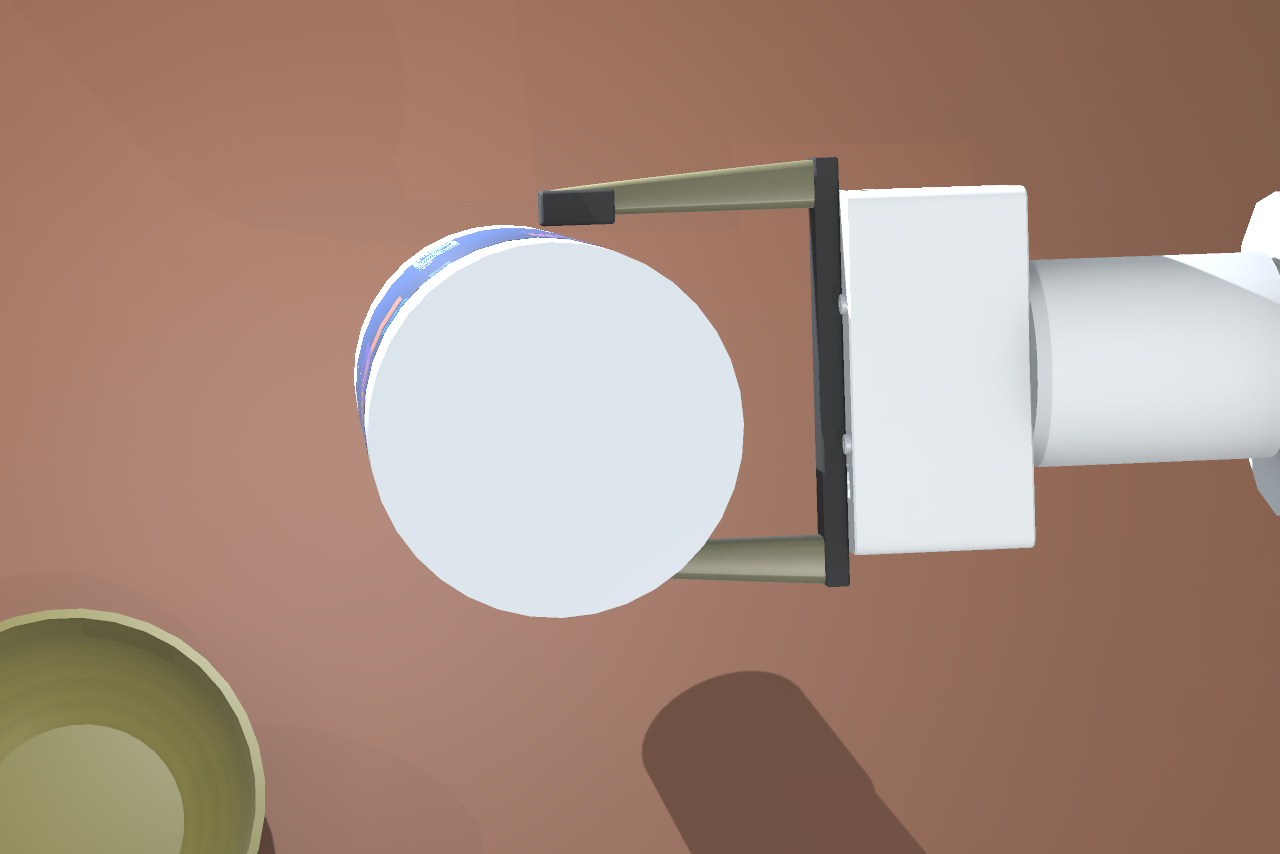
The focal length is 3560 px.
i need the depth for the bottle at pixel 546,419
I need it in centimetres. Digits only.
71.6
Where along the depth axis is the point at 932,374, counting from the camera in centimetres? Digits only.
85.9
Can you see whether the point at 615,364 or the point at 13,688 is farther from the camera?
point at 13,688
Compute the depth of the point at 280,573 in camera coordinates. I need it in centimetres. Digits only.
115.7
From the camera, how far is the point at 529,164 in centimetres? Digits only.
120.2
